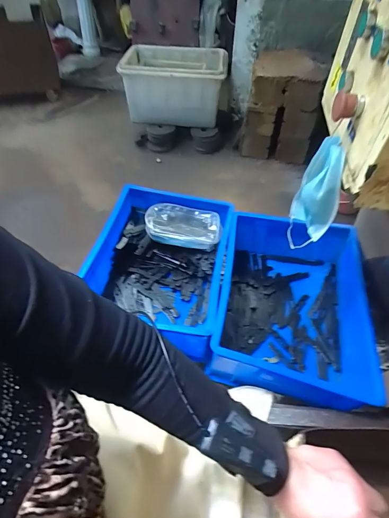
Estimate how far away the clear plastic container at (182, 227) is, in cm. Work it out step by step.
Edge pixels: (144, 219), (220, 233)
Actual size ≈ 20.4 cm
Apparent size = √((220 - 144)² + (233 - 219)²) = 77 px
Focal length ≈ 310 px
Depth = focal length · actual size / apparent size = 310 · 20.4 / 77 = 82.1 cm
